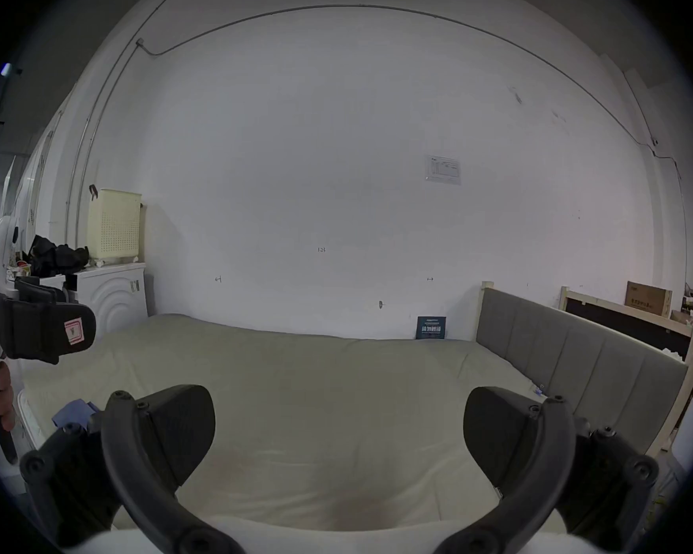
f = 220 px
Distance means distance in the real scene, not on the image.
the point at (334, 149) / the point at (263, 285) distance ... 858mm
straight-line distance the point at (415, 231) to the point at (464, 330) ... 669mm
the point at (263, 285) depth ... 1211mm
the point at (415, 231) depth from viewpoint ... 1165mm
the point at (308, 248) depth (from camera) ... 1185mm
